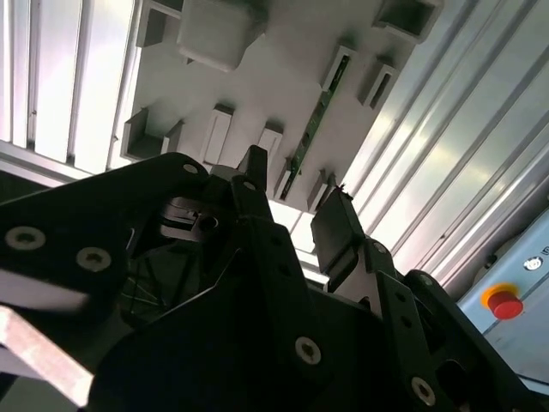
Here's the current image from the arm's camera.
Prompt: Camera distance of pixel (x=125, y=20)?
A: 5.0in
B: 10.9in
C: 2.3in
Response: B

Prompt: Seen from the camera, which is farther off, pixel (x=51, y=142) or pixel (x=266, y=61)?
A: pixel (x=51, y=142)
B: pixel (x=266, y=61)
Response: A

Prompt: Between pixel (x=194, y=89) and pixel (x=87, y=263), which is at greater depth?
A: pixel (x=194, y=89)
B: pixel (x=87, y=263)
Response: A

Prompt: How far does pixel (x=409, y=121) lie from the point of view of this shot?
A: 50.5in
B: 24.8in
C: 12.2in
Response: C

